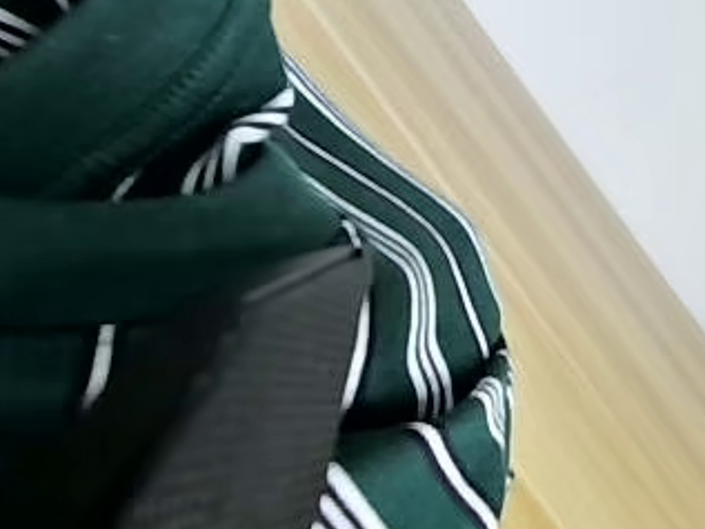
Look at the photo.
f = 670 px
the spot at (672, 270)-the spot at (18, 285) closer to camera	spot at (18, 285)
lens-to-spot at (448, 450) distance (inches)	4.9
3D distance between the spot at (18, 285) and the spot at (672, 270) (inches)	25.5
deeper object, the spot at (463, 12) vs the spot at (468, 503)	spot at (463, 12)
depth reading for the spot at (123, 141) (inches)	4.7
